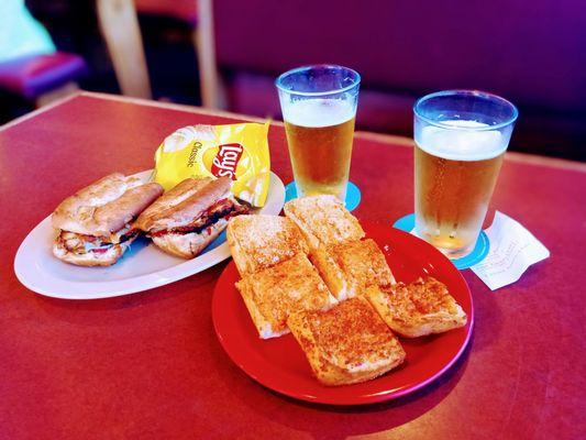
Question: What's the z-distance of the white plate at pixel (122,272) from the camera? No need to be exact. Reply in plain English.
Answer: 73cm.

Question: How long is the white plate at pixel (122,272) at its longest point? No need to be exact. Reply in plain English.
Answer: Looks like 25cm.

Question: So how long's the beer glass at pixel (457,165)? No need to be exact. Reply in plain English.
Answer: close to 15cm

